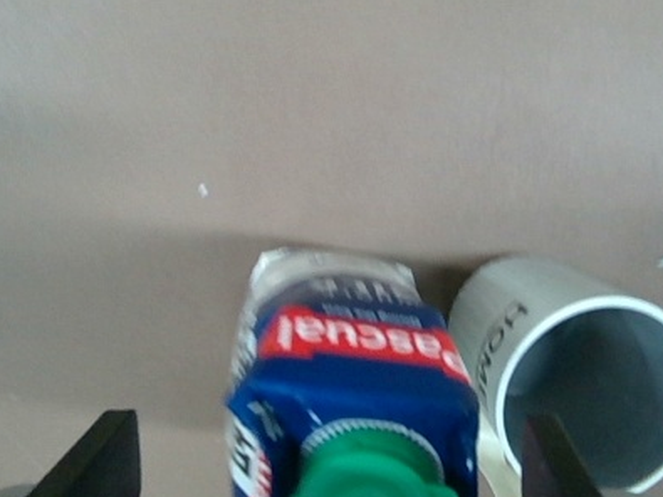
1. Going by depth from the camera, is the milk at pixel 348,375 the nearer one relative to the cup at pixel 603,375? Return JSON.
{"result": true}
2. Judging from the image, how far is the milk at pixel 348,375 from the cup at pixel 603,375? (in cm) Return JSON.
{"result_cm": 16.3}
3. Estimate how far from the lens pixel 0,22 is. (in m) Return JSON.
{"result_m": 0.295}
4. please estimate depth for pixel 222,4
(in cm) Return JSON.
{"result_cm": 29.7}
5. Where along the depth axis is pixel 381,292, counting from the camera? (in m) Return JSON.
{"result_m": 0.232}
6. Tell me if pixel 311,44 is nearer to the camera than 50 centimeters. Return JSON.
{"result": true}
